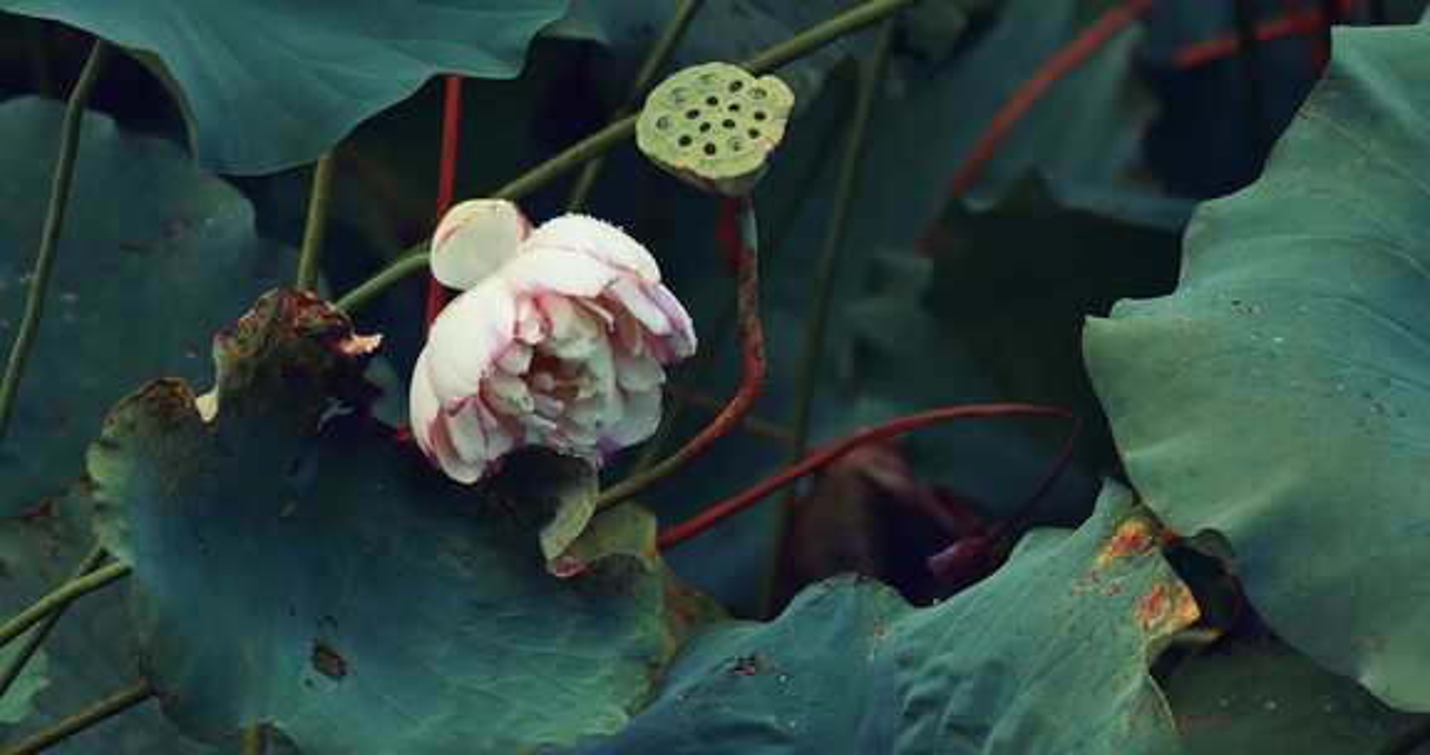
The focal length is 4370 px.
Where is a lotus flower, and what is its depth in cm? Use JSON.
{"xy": [542, 341], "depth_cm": 223.8}
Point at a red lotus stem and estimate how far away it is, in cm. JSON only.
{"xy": [847, 448], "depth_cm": 257.5}
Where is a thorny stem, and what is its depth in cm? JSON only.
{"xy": [827, 279], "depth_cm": 288.2}
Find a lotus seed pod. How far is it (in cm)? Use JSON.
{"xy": [716, 125], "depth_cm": 231.1}
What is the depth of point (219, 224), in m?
2.765
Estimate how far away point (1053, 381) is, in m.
3.211
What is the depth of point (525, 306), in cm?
223.9
